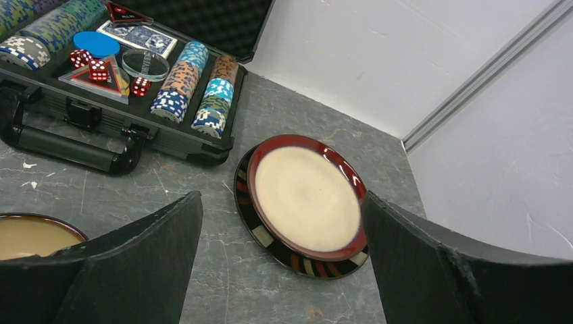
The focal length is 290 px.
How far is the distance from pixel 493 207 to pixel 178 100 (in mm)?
531

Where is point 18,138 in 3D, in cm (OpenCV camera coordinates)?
(-27.4, -2.6, 29.8)

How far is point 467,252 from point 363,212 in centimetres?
7.6

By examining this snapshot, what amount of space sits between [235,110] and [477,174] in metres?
0.462

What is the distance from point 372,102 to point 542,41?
0.312 m

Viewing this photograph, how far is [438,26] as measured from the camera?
0.547 meters

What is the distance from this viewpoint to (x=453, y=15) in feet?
1.744

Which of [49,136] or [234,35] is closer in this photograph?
[49,136]

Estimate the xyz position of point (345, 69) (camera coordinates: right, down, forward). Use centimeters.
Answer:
(12.8, -19.9, 61.7)

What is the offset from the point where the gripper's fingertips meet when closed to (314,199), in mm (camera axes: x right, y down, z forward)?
(44, 36, 272)

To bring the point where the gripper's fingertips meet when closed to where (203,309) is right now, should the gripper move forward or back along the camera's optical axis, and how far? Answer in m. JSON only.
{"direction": "forward", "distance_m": 0.146}

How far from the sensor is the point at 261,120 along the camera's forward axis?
0.520m

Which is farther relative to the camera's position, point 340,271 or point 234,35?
point 234,35

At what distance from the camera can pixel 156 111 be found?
1.130ft

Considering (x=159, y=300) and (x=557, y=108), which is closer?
(x=159, y=300)

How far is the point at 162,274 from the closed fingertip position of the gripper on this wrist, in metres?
0.068

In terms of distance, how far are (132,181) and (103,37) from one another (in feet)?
0.653

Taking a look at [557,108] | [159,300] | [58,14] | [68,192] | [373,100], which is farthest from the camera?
[373,100]

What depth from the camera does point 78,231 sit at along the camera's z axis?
220 mm

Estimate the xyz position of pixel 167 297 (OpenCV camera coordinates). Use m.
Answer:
(-0.042, 0.048, 0.104)

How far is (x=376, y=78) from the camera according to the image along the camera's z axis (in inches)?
24.80

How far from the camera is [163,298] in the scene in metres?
0.100

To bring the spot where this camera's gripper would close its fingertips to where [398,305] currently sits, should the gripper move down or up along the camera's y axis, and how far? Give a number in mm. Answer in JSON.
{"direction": "down", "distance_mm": 33}

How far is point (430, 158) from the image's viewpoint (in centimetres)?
66.6

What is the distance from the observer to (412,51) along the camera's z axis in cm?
58.4

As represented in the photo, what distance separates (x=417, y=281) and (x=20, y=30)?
1.474 ft

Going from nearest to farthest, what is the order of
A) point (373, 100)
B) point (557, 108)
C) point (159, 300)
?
point (159, 300), point (557, 108), point (373, 100)
